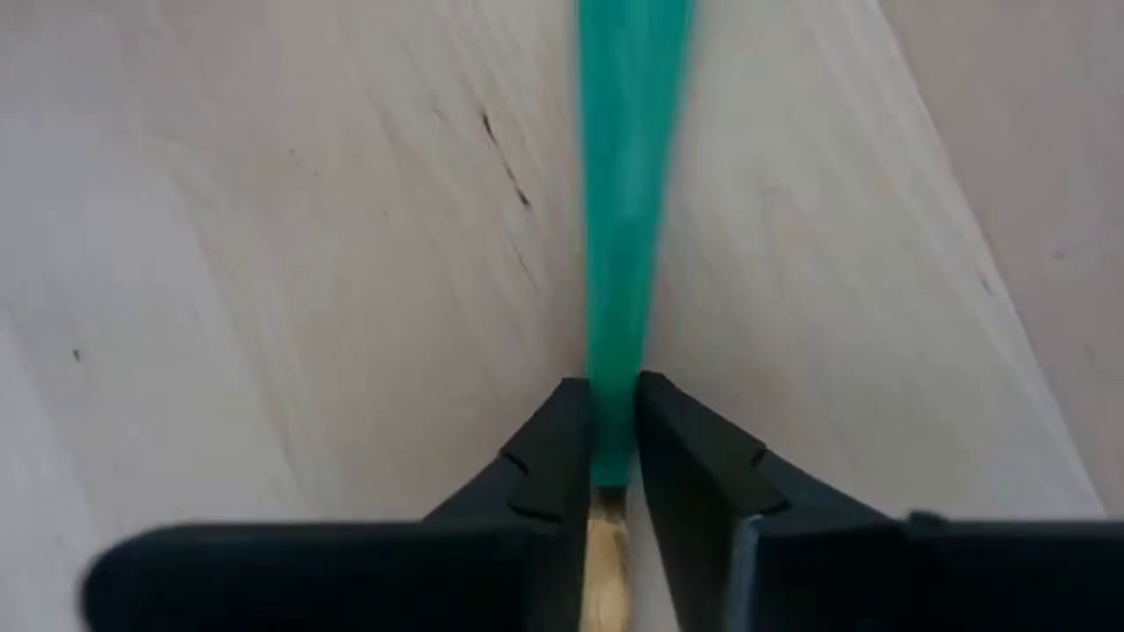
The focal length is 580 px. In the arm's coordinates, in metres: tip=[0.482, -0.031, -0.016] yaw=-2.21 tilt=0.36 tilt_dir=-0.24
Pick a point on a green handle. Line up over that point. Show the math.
Green handle: pixel (619, 316)
Where the gripper would land: (615, 414)
Gap right in the picture ≈ 0.002 m
Gap up in the picture ≈ 0.019 m
Picture right, in the arm's axes = (cos(yaw), sin(yaw)) = (cos(-2.21), sin(-2.21)) = (-0.597, -0.803)
Picture up, in the arm's axes = (-sin(yaw), cos(yaw)) = (0.803, -0.597)
Move = gap right × picture right + gap up × picture up = 0.002 × (-0.597, -0.803) + 0.019 × (0.803, -0.597) = (0.014, -0.013) m
Target = tip + move = (0.482, -0.031) + (0.014, -0.013) = (0.496, -0.044) m
Distance to move = √(0.014² + (-0.013)²) = 0.019 m
Lined up already (within 0.02 m)? 0.019 < 0.02, so yes
